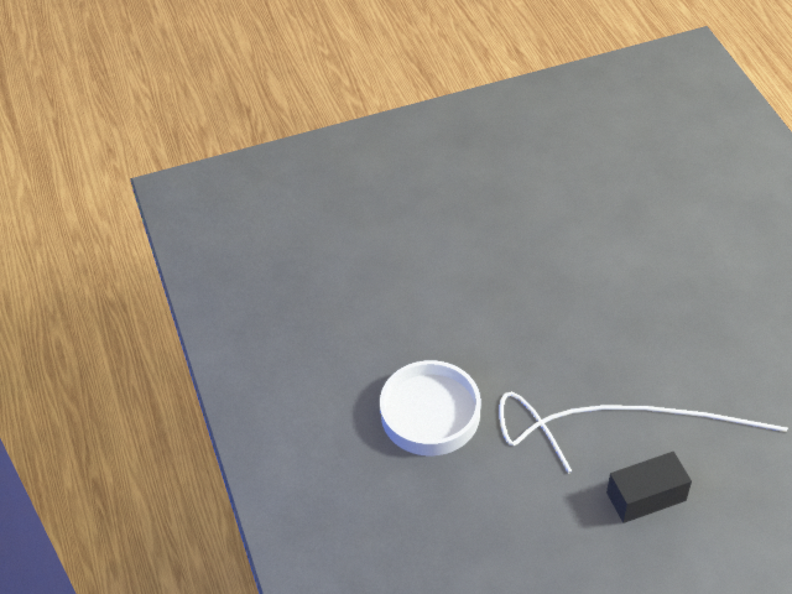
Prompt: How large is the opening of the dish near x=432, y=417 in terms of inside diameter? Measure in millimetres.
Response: 69

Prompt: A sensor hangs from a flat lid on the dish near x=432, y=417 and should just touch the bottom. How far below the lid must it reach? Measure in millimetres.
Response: 14

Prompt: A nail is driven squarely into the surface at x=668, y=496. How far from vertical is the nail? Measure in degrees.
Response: 90

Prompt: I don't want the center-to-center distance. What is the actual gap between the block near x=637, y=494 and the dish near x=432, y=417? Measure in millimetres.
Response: 107

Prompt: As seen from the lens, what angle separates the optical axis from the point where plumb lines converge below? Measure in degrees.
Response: 39

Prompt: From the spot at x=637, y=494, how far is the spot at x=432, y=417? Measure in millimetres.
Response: 167

